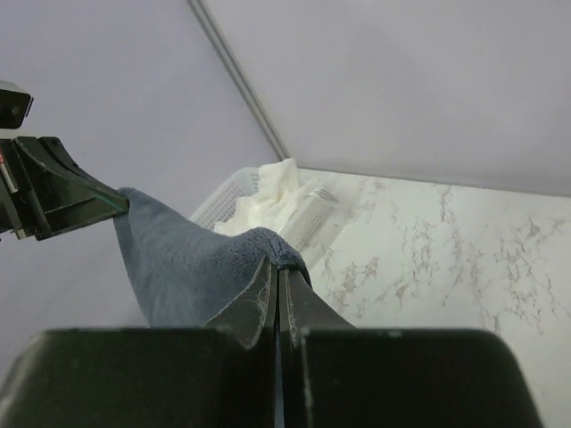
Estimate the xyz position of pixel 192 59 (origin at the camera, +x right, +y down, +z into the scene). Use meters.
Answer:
(-0.230, -0.390, 0.869)

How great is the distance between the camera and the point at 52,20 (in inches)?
26.76

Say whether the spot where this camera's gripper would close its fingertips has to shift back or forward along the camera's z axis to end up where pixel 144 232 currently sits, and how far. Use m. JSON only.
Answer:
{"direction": "forward", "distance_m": 0.141}

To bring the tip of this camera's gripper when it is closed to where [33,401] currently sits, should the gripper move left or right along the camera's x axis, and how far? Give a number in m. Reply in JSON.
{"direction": "left", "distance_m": 0.020}

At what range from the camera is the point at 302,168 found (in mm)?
1101

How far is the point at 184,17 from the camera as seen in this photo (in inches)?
32.88

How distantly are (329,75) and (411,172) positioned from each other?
0.285 meters

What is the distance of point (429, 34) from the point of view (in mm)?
549

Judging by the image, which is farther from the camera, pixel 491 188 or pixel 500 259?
pixel 491 188

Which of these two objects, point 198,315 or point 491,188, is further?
point 491,188

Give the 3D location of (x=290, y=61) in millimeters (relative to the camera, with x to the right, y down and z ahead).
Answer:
(15, -349, 793)

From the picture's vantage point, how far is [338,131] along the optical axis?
0.862 meters

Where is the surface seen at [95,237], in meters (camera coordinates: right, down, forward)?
(-0.439, 0.053, 0.810)

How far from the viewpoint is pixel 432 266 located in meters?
0.604

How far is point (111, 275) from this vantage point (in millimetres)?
847

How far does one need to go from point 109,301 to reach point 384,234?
675mm

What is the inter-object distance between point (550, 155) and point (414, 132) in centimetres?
23.5

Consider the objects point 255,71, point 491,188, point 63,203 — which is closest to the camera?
point 63,203

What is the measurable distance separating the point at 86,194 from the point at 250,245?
0.239 meters

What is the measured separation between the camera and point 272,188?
81.7 centimetres

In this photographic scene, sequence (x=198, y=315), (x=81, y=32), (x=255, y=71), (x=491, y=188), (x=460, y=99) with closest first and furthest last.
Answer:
(x=198, y=315) → (x=460, y=99) → (x=491, y=188) → (x=81, y=32) → (x=255, y=71)

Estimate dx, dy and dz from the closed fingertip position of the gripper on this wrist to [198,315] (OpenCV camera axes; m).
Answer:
(-0.052, 0.042, 0.069)

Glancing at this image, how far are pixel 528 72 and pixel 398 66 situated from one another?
0.670 ft

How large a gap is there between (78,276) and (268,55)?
2.238 feet

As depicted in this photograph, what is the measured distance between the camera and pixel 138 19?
0.776 meters

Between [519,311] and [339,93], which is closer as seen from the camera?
[519,311]

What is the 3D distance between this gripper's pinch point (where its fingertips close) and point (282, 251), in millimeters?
13
